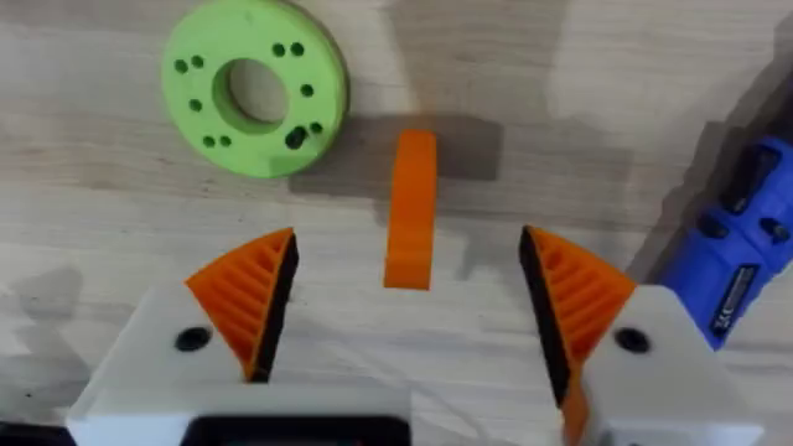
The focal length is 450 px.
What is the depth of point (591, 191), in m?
0.26
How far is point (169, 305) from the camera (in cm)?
12.8
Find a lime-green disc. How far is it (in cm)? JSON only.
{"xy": [253, 86], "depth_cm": 23.9}
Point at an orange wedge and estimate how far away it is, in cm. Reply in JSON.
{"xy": [411, 207], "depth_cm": 19.5}
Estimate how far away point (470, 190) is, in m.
0.26
